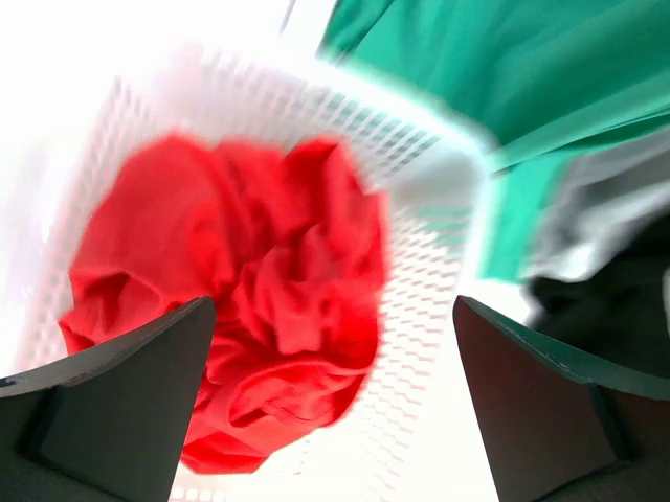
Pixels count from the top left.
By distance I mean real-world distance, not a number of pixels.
### Next, the distance between the spot at pixel (552, 342) and the spot at pixel (391, 52).
0.307 metres or so.

### Tell me the distance between the camera and the spot at pixel (536, 327).
Somewhere near 0.428 metres.

### Going by depth from the camera, is the spot at pixel (308, 27) the nearer one relative to the spot at pixel (552, 342)?
no

